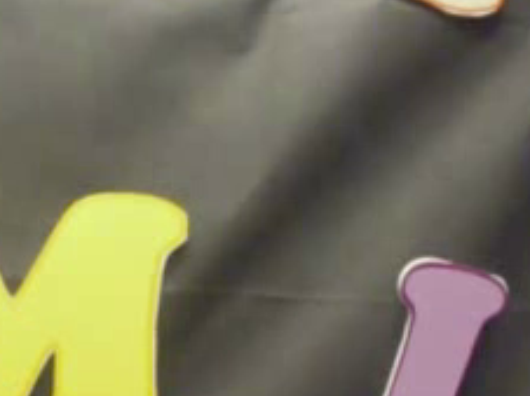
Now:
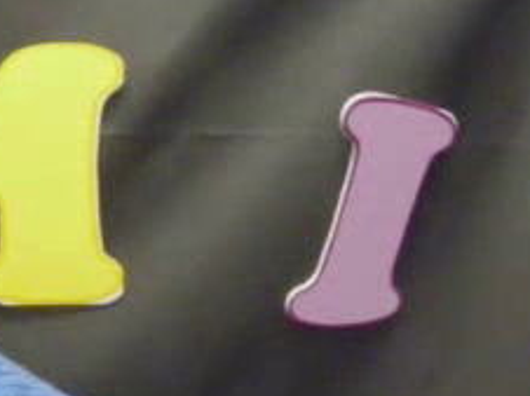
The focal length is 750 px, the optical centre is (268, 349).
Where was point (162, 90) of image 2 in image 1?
[224, 248]
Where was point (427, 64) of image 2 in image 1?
[481, 227]
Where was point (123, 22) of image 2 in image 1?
[187, 175]
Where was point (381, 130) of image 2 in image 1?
[435, 295]
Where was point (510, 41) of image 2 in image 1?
out of view
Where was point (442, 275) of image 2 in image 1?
out of view
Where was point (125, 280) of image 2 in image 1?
out of view
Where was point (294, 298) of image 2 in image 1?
out of view
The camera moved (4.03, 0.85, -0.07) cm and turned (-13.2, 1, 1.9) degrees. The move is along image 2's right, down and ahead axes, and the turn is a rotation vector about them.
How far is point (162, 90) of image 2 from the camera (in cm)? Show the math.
Same point in image 1: (224, 248)
Lens distortion: too large to triangulate
Depth by eye ≈ 67.5 cm
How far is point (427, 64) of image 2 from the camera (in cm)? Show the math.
Same point in image 1: (481, 227)
Lens distortion: too large to triangulate
Depth by eye ≈ 70.3 cm
